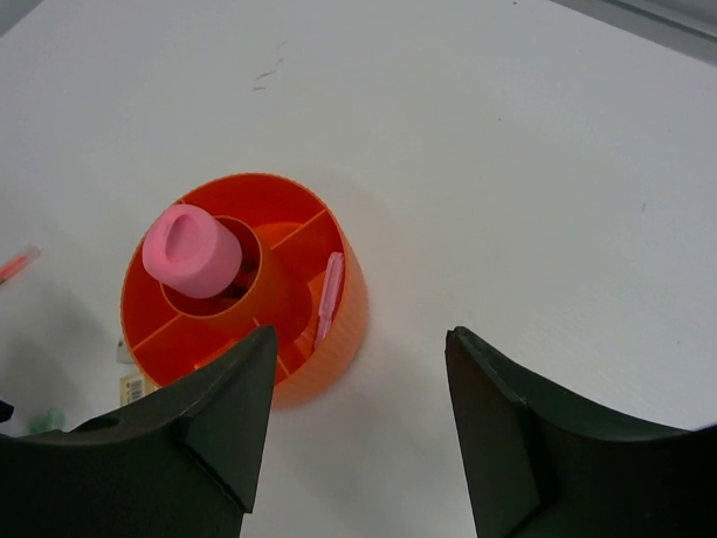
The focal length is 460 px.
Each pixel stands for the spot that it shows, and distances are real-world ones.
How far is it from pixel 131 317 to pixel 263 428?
0.681 ft

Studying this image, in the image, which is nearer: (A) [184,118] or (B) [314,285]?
(B) [314,285]

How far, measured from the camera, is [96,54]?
1.732 feet

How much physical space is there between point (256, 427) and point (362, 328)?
19.5 cm

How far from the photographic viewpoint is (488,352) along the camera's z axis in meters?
0.117

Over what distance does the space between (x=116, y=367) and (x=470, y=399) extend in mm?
352

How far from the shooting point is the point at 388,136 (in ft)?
1.339

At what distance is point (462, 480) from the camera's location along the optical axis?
0.983 ft

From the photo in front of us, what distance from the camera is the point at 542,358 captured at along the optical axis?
317mm

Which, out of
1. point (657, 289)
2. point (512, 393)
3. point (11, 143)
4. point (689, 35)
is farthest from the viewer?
point (11, 143)

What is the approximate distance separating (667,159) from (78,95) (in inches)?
22.84

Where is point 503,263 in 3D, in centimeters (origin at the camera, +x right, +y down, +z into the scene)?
(11.0, -0.4, 34.6)

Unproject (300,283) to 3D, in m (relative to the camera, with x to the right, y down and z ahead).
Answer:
(-0.040, 0.010, 0.319)

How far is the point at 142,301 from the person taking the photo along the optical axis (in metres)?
0.308

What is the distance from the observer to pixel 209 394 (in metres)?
0.091

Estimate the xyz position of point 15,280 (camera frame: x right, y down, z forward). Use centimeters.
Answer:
(-32.1, 1.0, 43.4)

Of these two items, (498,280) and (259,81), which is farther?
(259,81)

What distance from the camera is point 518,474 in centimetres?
8.0

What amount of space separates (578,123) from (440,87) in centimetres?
12.4

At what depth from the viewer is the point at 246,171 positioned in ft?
1.396

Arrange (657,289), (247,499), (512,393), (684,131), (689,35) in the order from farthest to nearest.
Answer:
1. (689,35)
2. (684,131)
3. (657,289)
4. (247,499)
5. (512,393)

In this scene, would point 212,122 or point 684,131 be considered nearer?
point 684,131

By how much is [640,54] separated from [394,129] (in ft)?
0.722
